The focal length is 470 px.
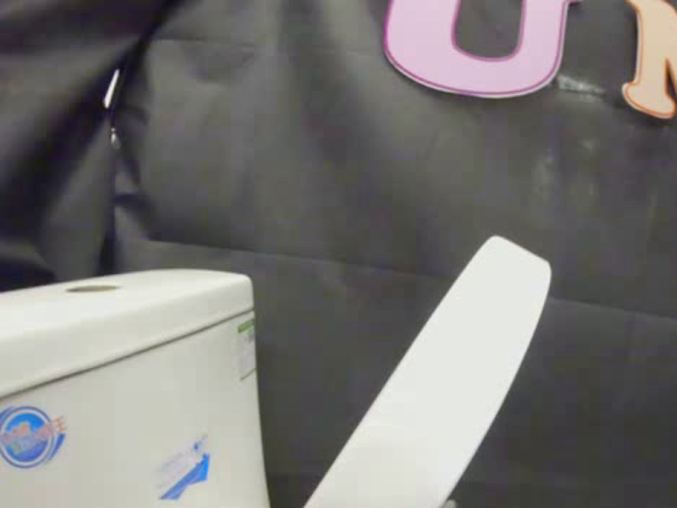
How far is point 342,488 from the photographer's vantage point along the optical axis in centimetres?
11.9

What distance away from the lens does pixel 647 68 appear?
607 millimetres

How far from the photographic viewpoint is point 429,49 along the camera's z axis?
2.125ft

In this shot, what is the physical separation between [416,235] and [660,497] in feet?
2.598

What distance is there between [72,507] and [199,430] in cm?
15.7

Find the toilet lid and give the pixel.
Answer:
(430,406)

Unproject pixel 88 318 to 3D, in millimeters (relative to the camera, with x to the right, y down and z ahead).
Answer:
(-154, 35, 260)

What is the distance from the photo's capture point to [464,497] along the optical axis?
2.246 ft

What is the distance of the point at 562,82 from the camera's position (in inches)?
24.89

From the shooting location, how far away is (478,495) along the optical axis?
2.242 ft

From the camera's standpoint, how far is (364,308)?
2.220 ft

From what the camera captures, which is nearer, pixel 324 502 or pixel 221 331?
pixel 324 502

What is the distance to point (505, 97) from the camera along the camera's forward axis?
2.112 feet

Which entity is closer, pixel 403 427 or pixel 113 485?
pixel 403 427

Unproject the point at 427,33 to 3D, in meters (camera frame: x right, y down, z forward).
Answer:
(0.113, -0.394, 0.645)

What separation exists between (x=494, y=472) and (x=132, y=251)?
70.3 cm

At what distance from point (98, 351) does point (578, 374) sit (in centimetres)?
67.9

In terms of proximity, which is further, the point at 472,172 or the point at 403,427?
the point at 472,172
